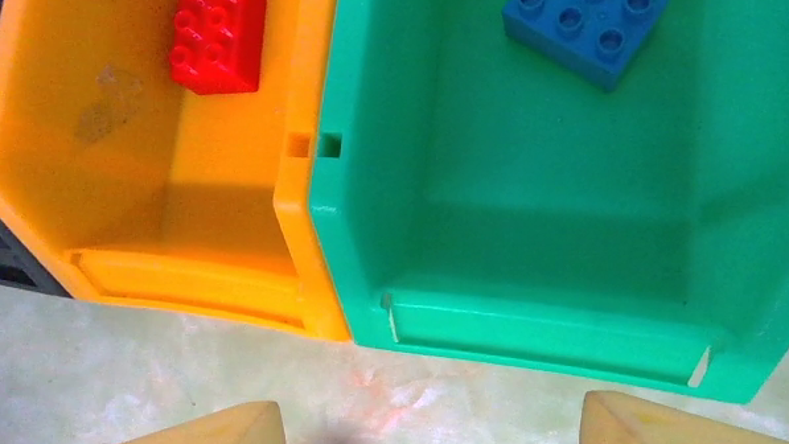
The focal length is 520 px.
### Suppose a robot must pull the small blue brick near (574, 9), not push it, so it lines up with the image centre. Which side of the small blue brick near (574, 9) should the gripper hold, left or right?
Left.

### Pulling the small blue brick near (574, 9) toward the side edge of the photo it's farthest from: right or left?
Left.

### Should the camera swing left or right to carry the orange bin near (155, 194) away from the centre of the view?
Right.

